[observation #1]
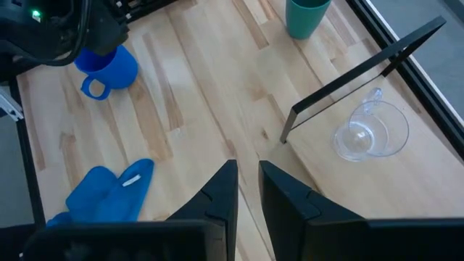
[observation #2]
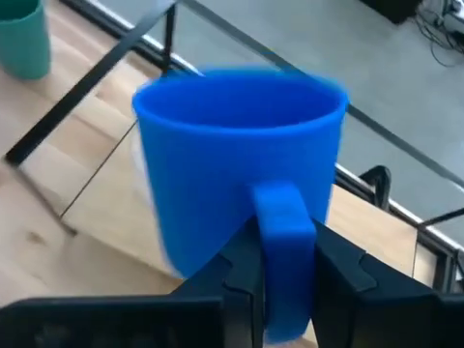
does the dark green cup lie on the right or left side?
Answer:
Left
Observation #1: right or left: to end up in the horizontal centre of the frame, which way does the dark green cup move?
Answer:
Left
